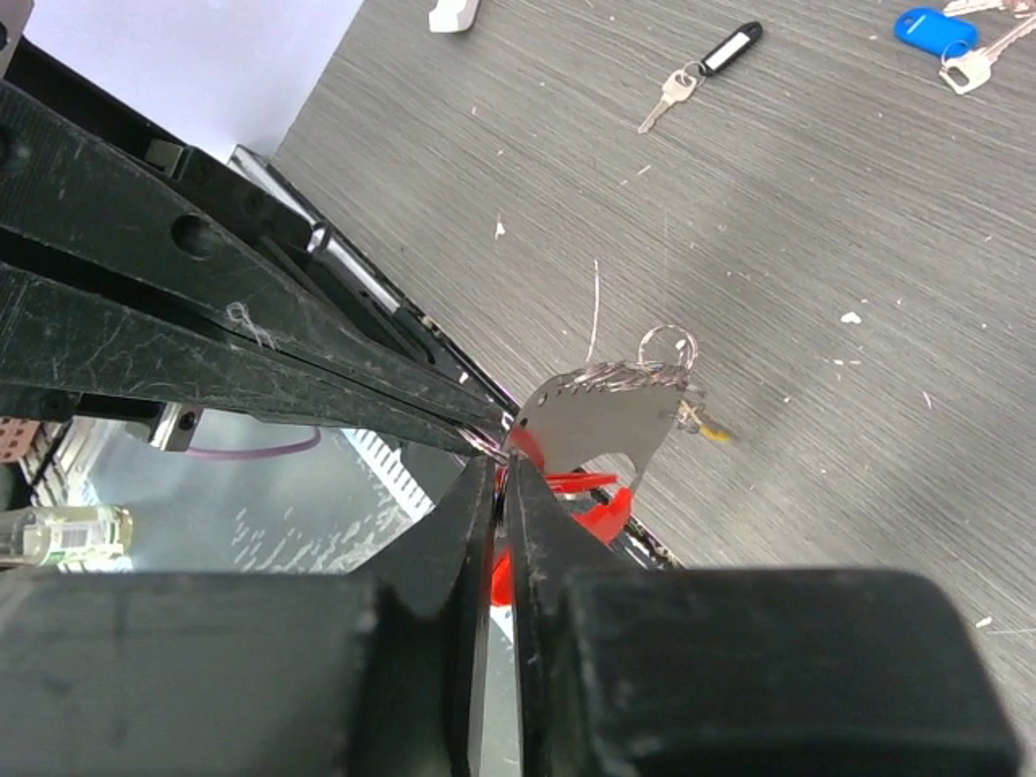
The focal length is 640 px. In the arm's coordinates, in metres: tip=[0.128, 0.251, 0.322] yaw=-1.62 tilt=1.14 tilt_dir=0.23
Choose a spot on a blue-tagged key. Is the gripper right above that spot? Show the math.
Blue-tagged key: pixel (944, 36)
Spot straight below the gripper: (749, 502)
Gap right in the image ≈ 0.136 m
Gap up in the image ≈ 0.275 m
Image right, in the arm's axes = (cos(yaw), sin(yaw)) = (cos(-1.62), sin(-1.62)) = (-0.049, -0.999)
Image up, in the arm's axes = (-sin(yaw), cos(yaw)) = (0.999, -0.049)
Move = gap right · image right + gap up · image up = 0.136 · (-0.049, -0.999) + 0.275 · (0.999, -0.049) = (0.268, -0.149) m
New position = tip + move = (0.128, 0.251) + (0.268, -0.149) = (0.396, 0.102) m
Distance to move = √(0.268² + (-0.149)²) = 0.307 m
Lined up (within 0.02 m)? 0.307 ≥ 0.02, so no
